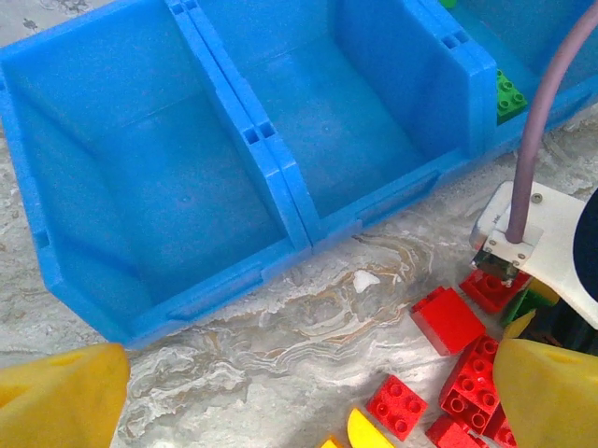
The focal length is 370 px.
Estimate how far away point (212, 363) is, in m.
0.295
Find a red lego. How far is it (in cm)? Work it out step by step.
Location: (395, 405)
Edge pixels: (378, 391), (416, 423)
Size in the image = √((416 − 378)² + (423 − 391)²) = 50 px
True size ≈ 3.3 cm
Distance from the camera = focal length × true size ÷ size in the image = 370 × 3.3 ÷ 50 = 24.4 cm
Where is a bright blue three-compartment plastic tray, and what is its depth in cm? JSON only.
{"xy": [200, 144], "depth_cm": 36.3}
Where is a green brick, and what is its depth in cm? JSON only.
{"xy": [511, 100], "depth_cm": 33.8}
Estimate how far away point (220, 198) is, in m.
0.342
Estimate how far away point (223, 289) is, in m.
0.265
